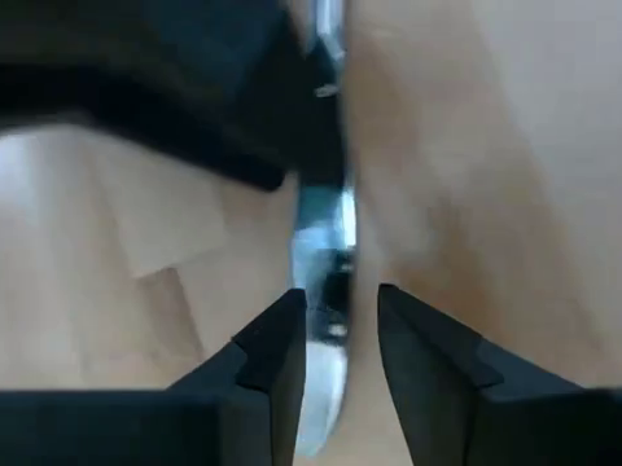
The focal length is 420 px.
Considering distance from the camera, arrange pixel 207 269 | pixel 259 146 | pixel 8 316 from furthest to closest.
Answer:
1. pixel 8 316
2. pixel 207 269
3. pixel 259 146

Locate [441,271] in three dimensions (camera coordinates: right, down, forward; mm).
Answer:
(34, 10, 109)

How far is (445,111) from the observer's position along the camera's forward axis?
0.11 m

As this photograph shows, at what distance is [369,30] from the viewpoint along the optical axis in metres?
0.12

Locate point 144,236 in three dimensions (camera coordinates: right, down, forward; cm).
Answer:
(-5.8, 0.1, 14.5)

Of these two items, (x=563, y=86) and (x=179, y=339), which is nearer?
(x=563, y=86)

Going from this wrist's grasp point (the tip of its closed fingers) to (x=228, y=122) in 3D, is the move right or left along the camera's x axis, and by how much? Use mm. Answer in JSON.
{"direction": "left", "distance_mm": 25}

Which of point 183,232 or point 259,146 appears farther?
point 183,232

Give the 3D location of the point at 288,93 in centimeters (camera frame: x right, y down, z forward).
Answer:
(-0.5, -3.0, 9.0)

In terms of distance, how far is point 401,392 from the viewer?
88 mm

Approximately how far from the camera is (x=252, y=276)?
0.13 m

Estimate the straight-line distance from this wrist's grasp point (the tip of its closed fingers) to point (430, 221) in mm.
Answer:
32

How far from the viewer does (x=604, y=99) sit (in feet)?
0.31

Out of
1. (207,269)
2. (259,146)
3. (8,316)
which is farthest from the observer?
(8,316)

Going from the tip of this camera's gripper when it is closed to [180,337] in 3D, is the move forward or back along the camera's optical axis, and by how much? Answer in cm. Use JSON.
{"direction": "forward", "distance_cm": 3.1}

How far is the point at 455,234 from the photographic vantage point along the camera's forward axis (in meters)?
0.11

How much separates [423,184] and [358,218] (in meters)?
0.02

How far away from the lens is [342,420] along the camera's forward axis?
0.393ft

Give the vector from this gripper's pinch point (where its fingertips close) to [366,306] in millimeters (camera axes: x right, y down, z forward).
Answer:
(6, 0, 7)

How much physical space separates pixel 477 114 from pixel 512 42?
0.061ft

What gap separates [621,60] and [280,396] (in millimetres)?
102

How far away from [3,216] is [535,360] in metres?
0.20

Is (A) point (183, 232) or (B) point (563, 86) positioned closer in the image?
(B) point (563, 86)

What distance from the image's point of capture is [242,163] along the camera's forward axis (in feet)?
0.38

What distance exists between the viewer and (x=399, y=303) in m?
0.09

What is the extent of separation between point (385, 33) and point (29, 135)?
14.5cm

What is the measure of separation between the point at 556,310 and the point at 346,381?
57mm
